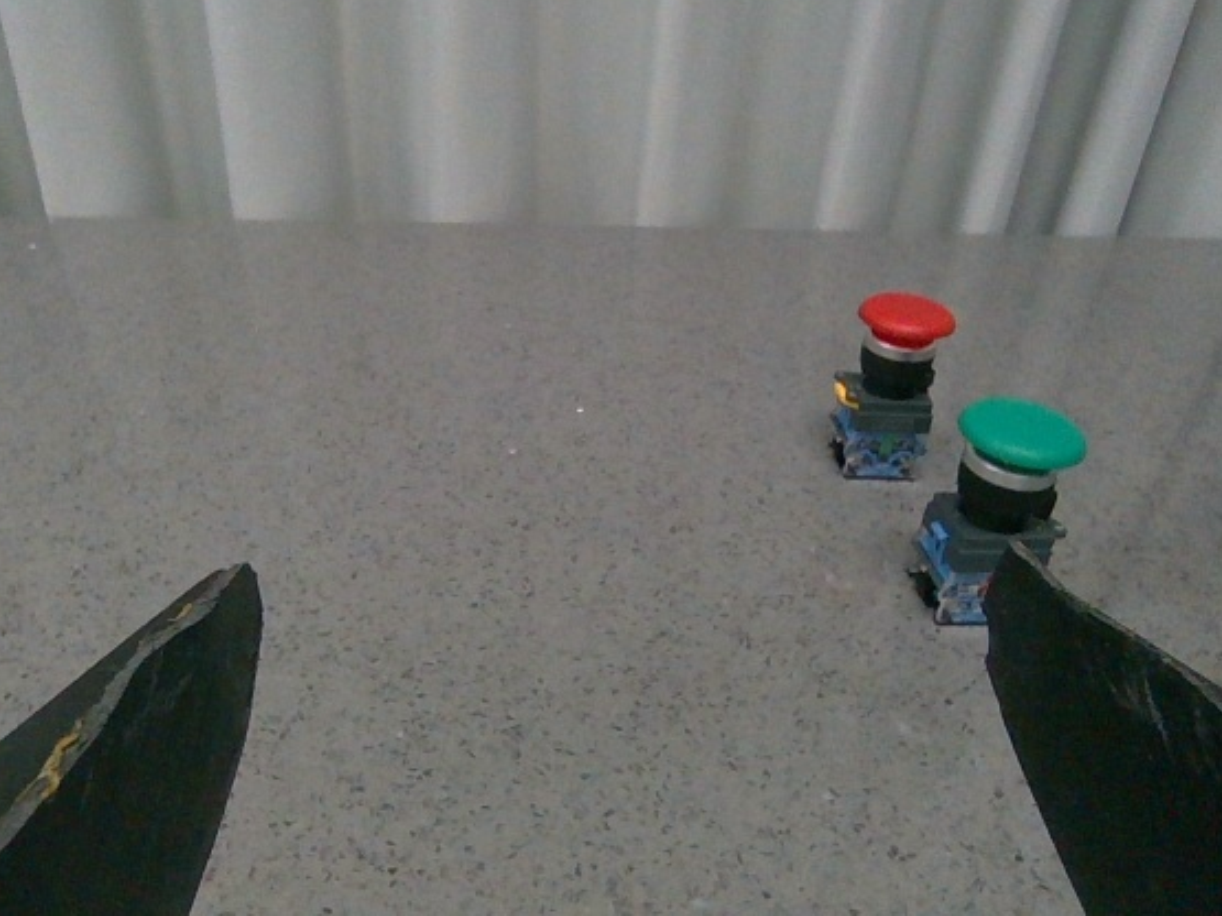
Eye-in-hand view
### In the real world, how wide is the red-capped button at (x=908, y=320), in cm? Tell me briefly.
Maybe 3.5 cm.

